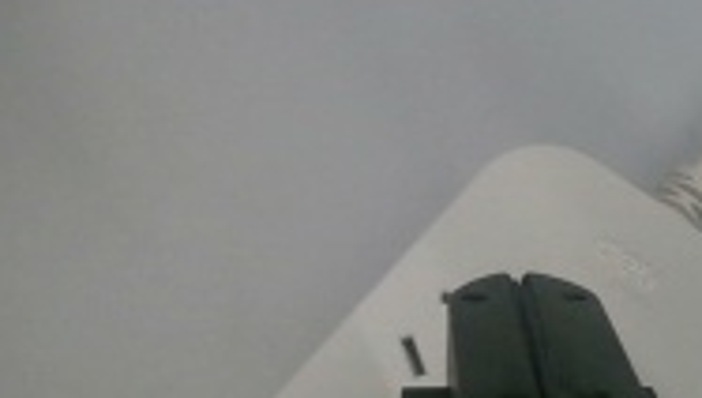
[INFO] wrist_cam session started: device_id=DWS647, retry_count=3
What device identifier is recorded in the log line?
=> The device identifier recorded in the log line is DWS647.
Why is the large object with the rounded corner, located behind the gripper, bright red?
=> The large object with the rounded corner is not red; it is white or off-white.
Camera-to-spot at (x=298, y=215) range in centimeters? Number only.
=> 19.2
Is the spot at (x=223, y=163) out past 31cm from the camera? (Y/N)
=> N
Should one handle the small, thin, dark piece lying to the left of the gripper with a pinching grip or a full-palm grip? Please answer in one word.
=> Pinching
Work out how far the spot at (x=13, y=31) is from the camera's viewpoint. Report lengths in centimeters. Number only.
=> 22.3
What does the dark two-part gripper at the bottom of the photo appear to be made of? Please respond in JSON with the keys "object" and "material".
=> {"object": "gripper", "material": "plastic or rubber"}
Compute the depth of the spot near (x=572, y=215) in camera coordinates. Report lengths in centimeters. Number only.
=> 15.2
